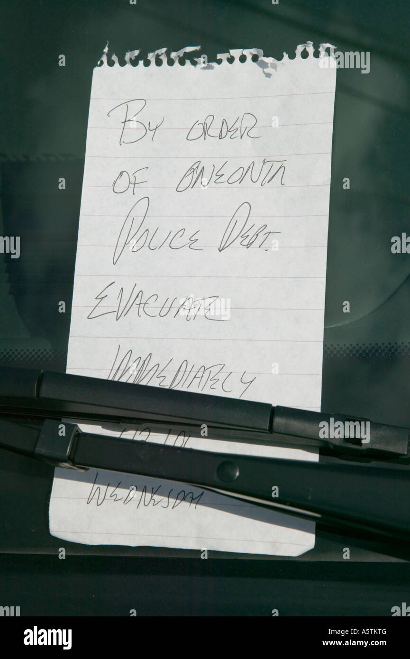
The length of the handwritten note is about 13.0 centimeters.
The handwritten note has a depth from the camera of 23.7 centimeters.
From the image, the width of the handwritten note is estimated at 6.5 centimeters.
